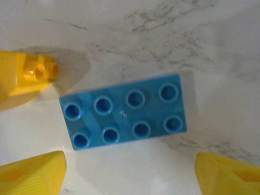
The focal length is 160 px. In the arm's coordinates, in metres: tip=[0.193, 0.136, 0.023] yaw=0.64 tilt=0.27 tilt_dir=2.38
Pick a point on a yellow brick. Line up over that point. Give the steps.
Yellow brick: pixel (24, 79)
Spot straight below the gripper: (132, 148)
Error right in the picture ≈ -0.048 m
Error up in the picture ≈ 0.048 m
Picture right, in the arm's axes = (cos(yaw), sin(yaw)) = (cos(0.64), sin(0.64)) = (0.802, 0.597)
Picture up, in the arm's axes = (-sin(yaw), cos(yaw)) = (-0.597, 0.802)
Move = error right · picture right + error up · picture up = -0.048 · (0.802, 0.597) + 0.048 · (-0.597, 0.802) = (-0.067, 0.010) m
New position = tip + move = (0.193, 0.136) + (-0.067, 0.010) = (0.126, 0.146) m
Length of the move = √((-0.067)² + 0.010²) = 0.068 m
Already lined up (within 0.02 m)? 0.068 ≥ 0.02, so no
